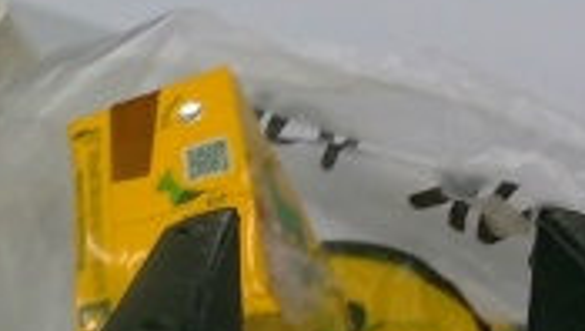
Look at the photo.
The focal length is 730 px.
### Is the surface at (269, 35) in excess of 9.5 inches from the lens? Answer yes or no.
Yes

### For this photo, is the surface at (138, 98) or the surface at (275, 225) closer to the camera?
the surface at (275, 225)

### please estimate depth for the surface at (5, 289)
Somewhere near 10.1 inches.

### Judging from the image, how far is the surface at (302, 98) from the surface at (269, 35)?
Somewhere around 3.7 inches.

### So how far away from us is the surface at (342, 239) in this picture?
10.2 inches from the camera.

